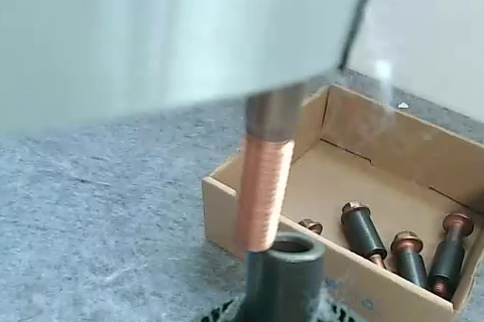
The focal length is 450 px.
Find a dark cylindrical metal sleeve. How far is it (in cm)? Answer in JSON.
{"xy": [286, 273], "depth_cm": 10.5}
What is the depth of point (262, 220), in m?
0.101
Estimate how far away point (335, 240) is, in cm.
30.4
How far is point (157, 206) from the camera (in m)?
0.310
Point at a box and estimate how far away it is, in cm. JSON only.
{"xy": [365, 152], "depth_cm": 36.9}
